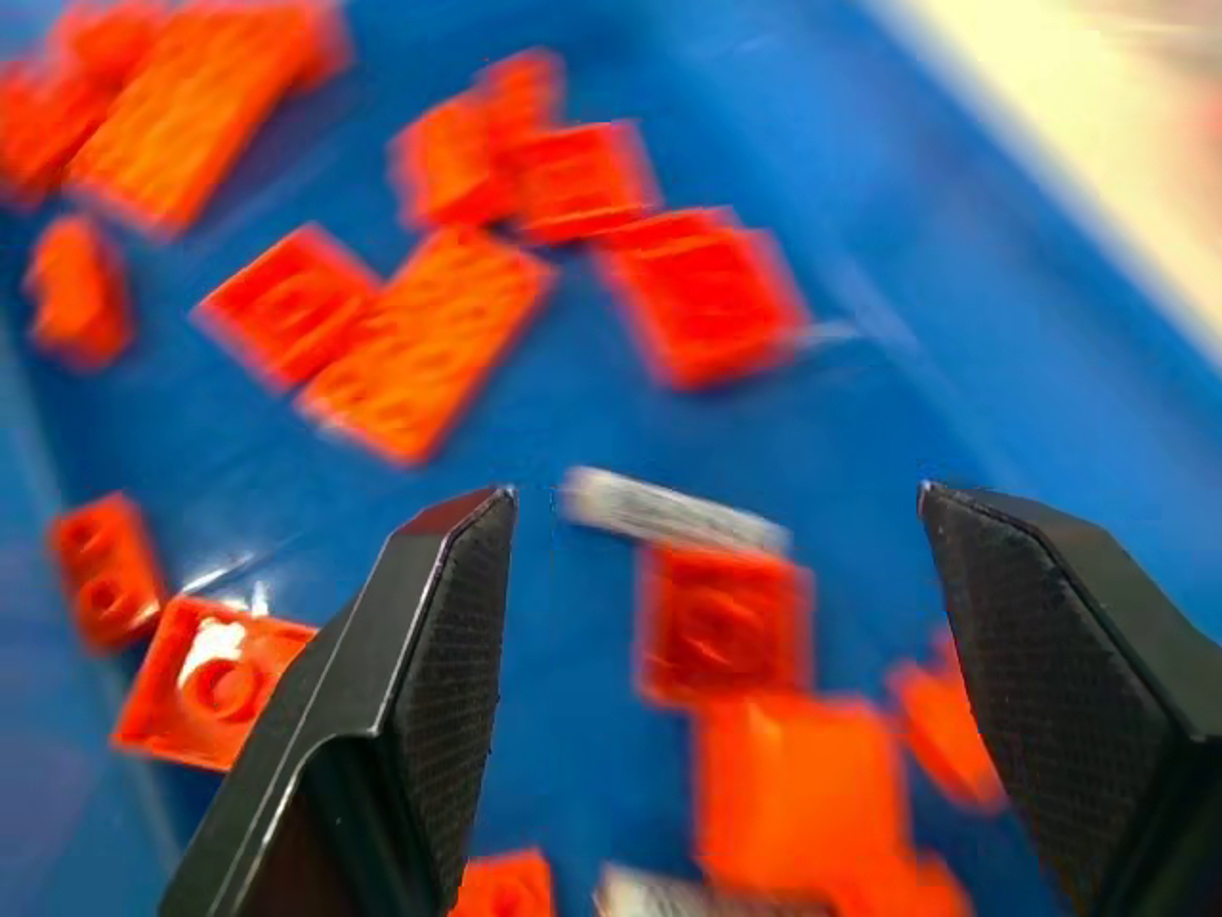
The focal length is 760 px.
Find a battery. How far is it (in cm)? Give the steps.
Position in the image: (673, 512)
Opposite edges: (560, 488), (787, 549)
Size in pixels = sqrt((787 - 560)^2 + (549 - 488)^2) = 235 px
Real size: about 5.3 cm
Distance = focal length * real size / size in pixels = 760 * 5.3 / 235 = 17.1 cm
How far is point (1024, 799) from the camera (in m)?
0.08
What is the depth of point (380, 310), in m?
0.19
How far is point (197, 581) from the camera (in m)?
0.16
